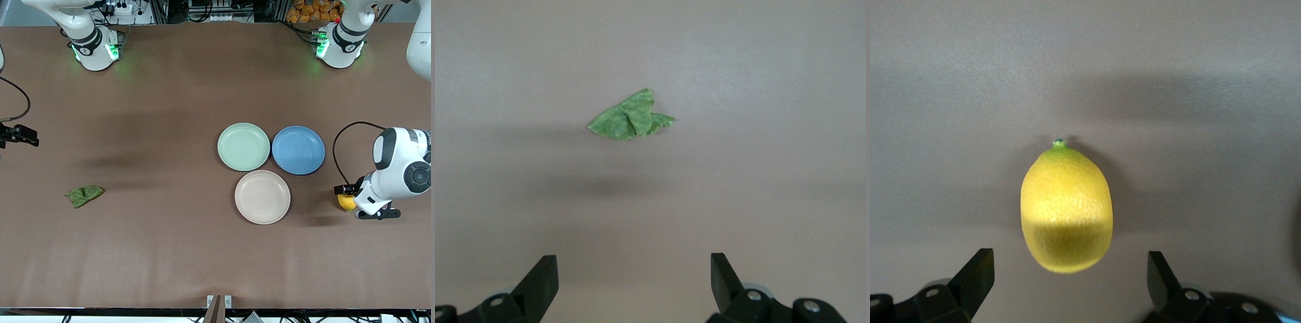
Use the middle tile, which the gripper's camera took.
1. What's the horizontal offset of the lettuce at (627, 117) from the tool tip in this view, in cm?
left 3
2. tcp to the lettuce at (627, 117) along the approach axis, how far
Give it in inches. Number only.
12
